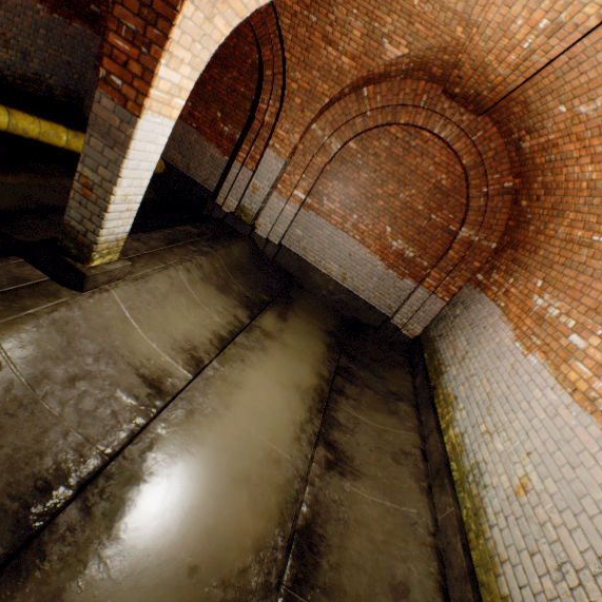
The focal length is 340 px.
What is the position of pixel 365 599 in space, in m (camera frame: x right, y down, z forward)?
(0.53, 2.46, 2.81)

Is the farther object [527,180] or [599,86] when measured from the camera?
[527,180]

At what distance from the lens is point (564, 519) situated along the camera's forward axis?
8.58 feet

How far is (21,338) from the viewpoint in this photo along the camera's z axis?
8.88 feet

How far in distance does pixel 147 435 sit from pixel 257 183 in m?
5.63

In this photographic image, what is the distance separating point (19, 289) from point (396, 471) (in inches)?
176

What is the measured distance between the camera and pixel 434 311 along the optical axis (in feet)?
24.4

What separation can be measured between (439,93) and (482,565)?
22.8ft

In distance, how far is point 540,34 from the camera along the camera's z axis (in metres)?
3.19

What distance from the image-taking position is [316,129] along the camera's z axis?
6.83m

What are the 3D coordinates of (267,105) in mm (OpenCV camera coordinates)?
(-718, -4109, 7057)

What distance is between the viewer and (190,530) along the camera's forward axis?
2.68 meters

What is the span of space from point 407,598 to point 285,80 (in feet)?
26.2

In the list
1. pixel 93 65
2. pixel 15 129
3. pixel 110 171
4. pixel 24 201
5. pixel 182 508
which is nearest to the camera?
pixel 182 508

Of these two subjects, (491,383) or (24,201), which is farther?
(24,201)

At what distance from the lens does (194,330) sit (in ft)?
14.6

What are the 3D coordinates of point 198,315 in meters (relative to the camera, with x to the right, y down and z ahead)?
(-1.44, 0.21, 4.71)

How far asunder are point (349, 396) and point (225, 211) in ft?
16.7

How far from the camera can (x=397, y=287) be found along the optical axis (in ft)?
25.9

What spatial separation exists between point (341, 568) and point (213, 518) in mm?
1192

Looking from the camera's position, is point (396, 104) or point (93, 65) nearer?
point (396, 104)

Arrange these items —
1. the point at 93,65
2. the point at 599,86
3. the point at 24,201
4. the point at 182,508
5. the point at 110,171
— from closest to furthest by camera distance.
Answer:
the point at 182,508 < the point at 110,171 < the point at 599,86 < the point at 24,201 < the point at 93,65

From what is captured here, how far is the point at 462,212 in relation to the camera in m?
7.13
